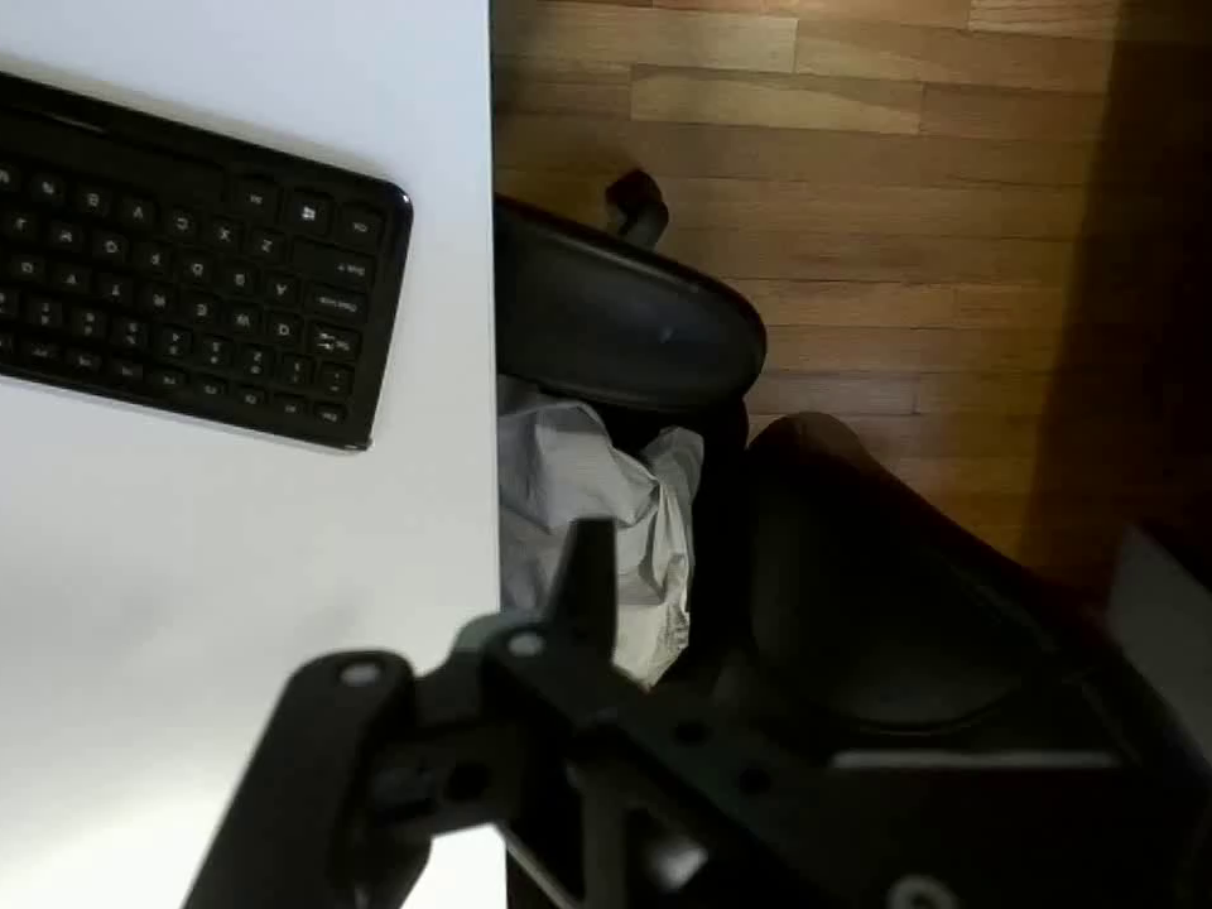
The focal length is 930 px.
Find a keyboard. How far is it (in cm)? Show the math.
Location: (130, 260)
Edges: (86, 392), (147, 115)
Span in pixels = √((147 − 86)² + (392 − 115)²) = 284 px
Real span ≈ 13.5 cm
Depth = focal length × real span ÷ span in pixels = 930 × 13.5 ÷ 284 = 44.2 cm
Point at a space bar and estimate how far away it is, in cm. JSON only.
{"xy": [52, 143], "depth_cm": 41.7}
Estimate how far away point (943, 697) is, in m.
0.538
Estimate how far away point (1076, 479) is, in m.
1.418
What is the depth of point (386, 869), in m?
0.101
